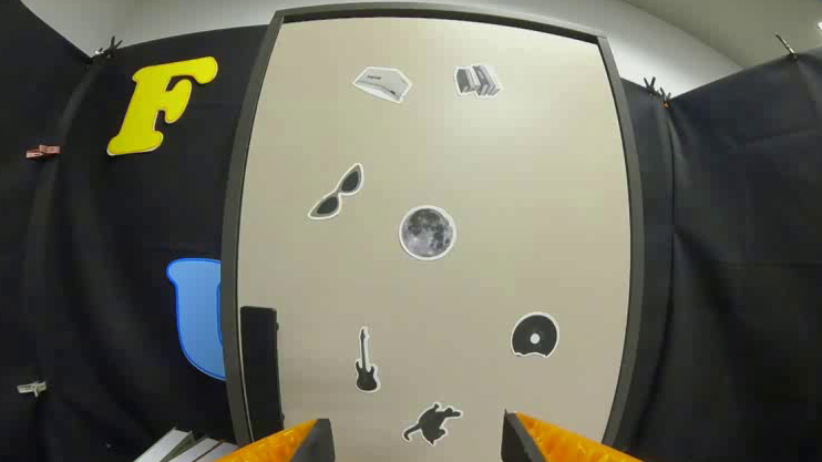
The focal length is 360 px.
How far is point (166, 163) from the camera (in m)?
0.56
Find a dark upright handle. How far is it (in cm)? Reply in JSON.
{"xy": [261, 371], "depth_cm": 27.1}
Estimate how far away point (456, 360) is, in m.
0.29
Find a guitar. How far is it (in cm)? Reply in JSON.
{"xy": [362, 367], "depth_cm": 29.1}
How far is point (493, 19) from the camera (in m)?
0.30
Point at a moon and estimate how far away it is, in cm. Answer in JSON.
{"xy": [428, 234], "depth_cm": 29.6}
